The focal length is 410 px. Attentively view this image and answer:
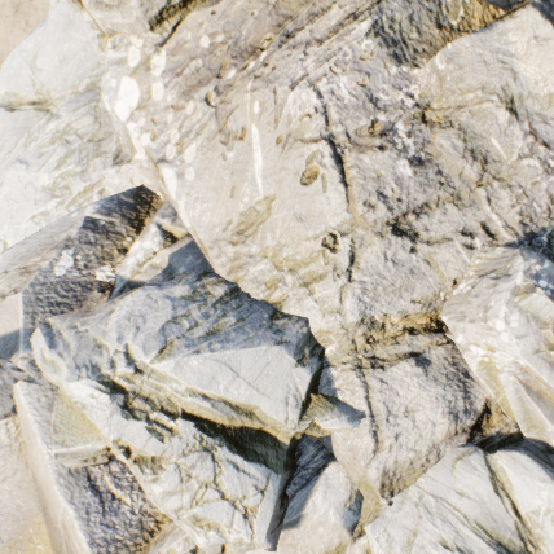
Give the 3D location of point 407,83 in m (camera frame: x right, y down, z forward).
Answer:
(2.81, -4.10, 8.82)

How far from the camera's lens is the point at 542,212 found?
27.2 feet

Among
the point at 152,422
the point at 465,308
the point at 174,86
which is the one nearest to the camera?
the point at 465,308

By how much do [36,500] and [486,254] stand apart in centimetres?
1146

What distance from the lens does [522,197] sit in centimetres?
834

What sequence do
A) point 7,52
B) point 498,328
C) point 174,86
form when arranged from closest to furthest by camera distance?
point 498,328
point 174,86
point 7,52

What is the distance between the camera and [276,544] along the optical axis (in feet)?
28.0

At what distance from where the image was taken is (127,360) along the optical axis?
848 cm

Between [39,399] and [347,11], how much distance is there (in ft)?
36.6

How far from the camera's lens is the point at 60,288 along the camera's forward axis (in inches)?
424

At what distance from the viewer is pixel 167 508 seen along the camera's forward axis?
8.23m

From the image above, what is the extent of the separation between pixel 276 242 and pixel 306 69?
374 cm

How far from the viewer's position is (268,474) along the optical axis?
8168 millimetres

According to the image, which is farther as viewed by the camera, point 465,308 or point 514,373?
point 465,308

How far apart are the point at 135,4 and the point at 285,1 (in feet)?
10.9

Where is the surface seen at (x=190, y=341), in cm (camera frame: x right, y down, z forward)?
(-168, 132, 858)

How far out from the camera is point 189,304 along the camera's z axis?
30.6 feet

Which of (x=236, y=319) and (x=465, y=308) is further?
(x=236, y=319)

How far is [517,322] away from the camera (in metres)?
6.77

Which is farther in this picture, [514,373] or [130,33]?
[130,33]

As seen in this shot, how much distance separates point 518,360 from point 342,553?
5511 mm

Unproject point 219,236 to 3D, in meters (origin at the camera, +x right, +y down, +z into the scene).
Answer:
(-1.26, -0.90, 9.85)

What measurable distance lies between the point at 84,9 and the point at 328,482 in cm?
1262
